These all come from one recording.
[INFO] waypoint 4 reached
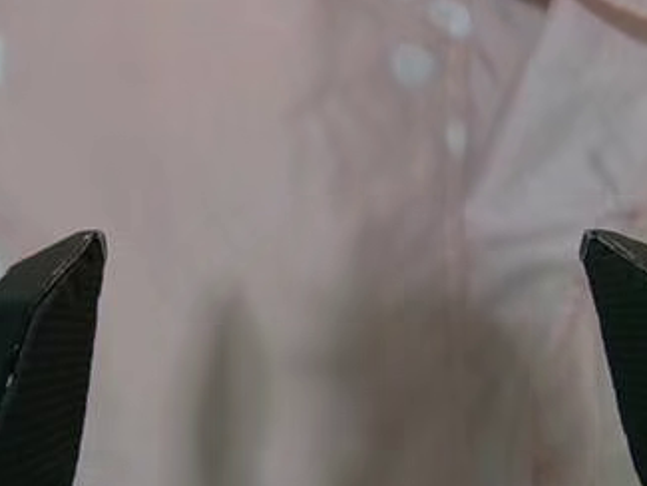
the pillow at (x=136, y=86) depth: 22.0 centimeters.
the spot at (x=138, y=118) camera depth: 22.0 centimeters.
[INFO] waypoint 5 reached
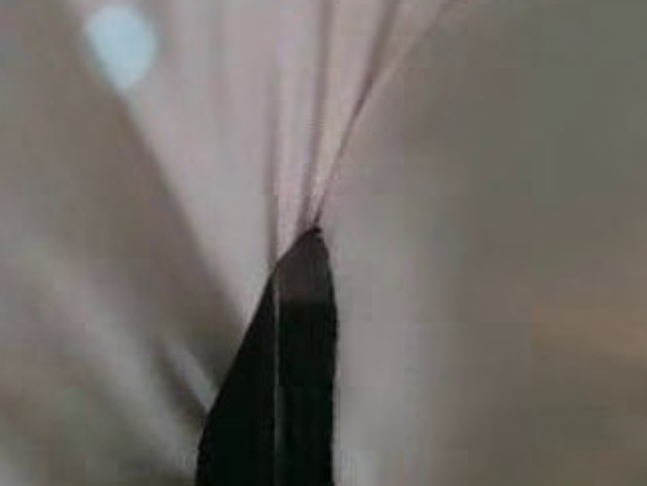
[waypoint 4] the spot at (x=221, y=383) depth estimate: 21.3 centimeters.
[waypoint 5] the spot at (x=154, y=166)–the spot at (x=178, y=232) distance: 1.0 centimeters.
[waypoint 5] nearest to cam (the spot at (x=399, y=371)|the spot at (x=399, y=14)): The spot at (x=399, y=371).
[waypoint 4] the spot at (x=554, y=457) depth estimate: 28.8 centimeters.
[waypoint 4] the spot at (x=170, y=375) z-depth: 21.3 centimeters.
